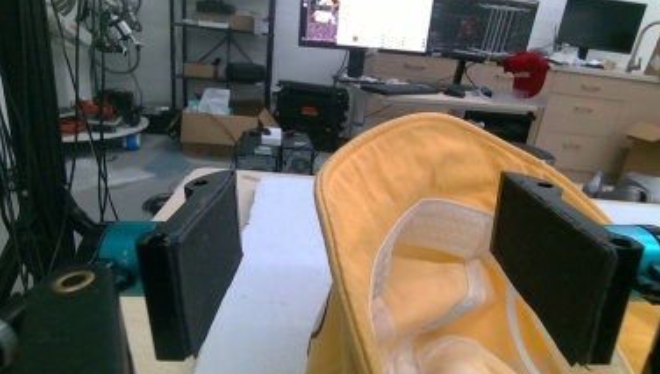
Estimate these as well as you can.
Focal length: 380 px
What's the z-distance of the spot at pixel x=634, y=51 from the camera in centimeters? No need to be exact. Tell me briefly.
Roughly 313 cm.

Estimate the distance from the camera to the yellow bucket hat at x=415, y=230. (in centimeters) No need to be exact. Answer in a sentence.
It's 21 cm away.

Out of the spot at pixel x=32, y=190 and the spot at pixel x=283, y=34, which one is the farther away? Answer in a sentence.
The spot at pixel x=283, y=34 is further away.

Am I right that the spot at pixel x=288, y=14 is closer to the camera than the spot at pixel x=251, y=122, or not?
No

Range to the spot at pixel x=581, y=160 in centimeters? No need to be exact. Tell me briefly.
Approximately 294 cm.

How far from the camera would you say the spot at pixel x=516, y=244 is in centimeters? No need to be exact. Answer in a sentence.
It's roughly 9 cm from the lens.

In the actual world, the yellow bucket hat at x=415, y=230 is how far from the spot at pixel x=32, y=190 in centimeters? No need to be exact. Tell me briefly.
About 108 cm, straight-line.

